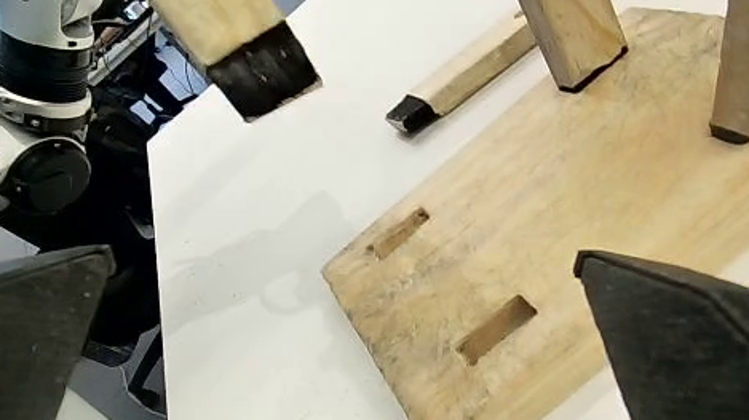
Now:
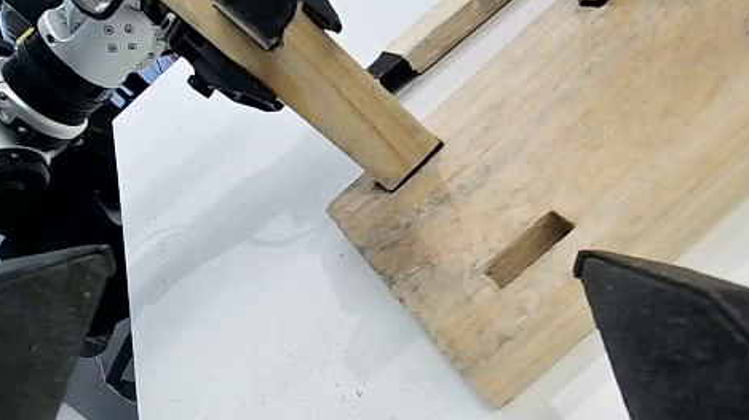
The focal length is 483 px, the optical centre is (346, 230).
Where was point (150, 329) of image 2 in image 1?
[182, 350]
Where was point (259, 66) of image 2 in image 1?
moved
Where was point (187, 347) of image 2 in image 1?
[217, 369]
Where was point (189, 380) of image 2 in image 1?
[218, 402]
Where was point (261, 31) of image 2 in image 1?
moved
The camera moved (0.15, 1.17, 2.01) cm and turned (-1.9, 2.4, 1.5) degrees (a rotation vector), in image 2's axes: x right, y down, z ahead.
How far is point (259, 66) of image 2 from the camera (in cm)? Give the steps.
Match in image 1: it moved, so can't triangulate
Depth by eye ≈ 22.5 cm
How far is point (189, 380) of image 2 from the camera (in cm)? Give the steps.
Match in image 1: (218, 402)
Lens distortion: small
Corrected for the turn = (218, 402) rotated by (1.9, -2.4, -1.5) degrees = (202, 390)
Shift in x = 202 − 189 = 13 px
Pixels from centre = 202 − 346 = -144 px
Depth = (focal length × move right − pixels from centre × move ahead) ÷ shift = (483 × 0.15 − (-144) × 2.01) ÷ 13 = (72.45 − (-289.44)) ÷ 13 = 361.89 ÷ 13 = 27.8 cm
